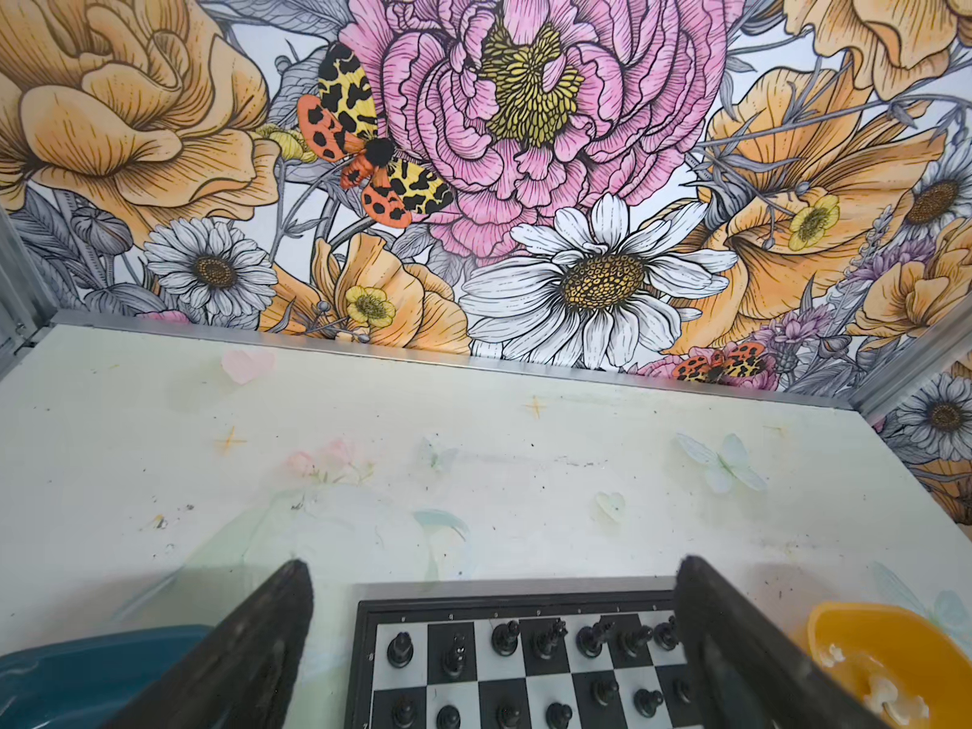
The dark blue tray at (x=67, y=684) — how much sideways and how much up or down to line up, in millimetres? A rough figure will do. 239 millimeters left / 174 millimeters down.
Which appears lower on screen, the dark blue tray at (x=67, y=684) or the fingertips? The dark blue tray at (x=67, y=684).
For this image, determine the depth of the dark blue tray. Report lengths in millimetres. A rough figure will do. 231 millimeters.
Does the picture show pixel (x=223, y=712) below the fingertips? Yes.
